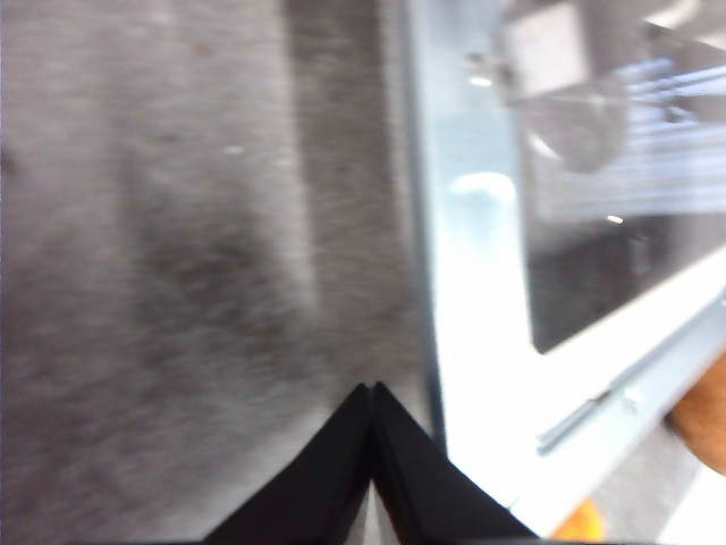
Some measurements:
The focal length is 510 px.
Of the pair the spot at (706, 284) and the spot at (326, 402), the one farther out is the spot at (706, 284).
Between the spot at (597, 379) and the spot at (99, 351), the greater distance from the camera belongs to the spot at (597, 379).
In this image, the spot at (273, 214) is behind the spot at (7, 275) by roughly 3.4 cm.
A straight line from the spot at (326, 402) to the spot at (706, 284) would be 17.7 cm long.
